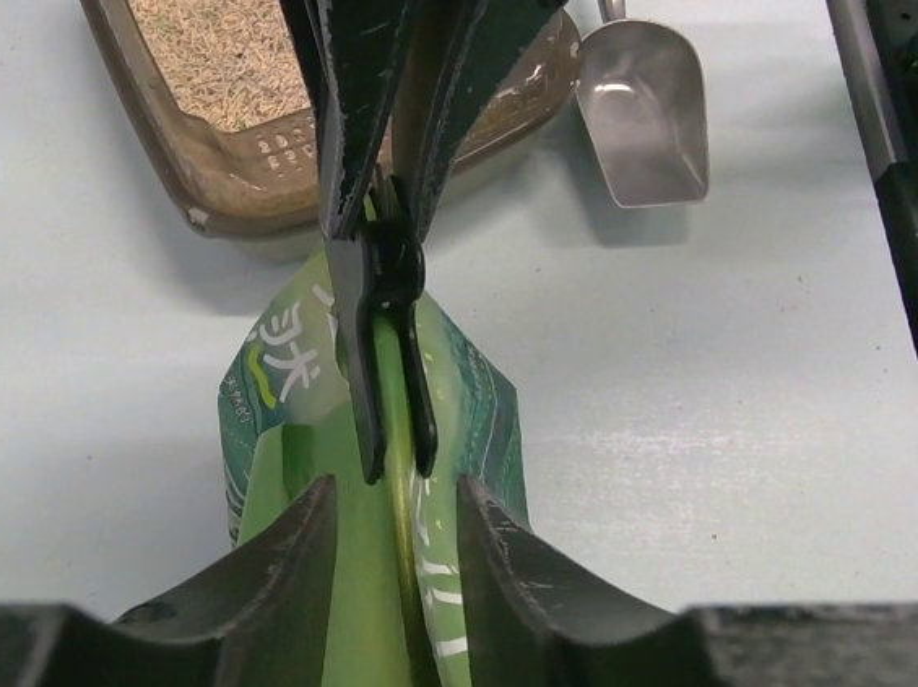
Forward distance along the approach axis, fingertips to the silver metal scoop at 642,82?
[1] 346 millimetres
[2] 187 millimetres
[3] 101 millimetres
1
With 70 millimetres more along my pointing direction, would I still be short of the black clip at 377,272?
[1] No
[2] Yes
1
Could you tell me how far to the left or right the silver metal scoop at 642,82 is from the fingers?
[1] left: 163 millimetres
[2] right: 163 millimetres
2
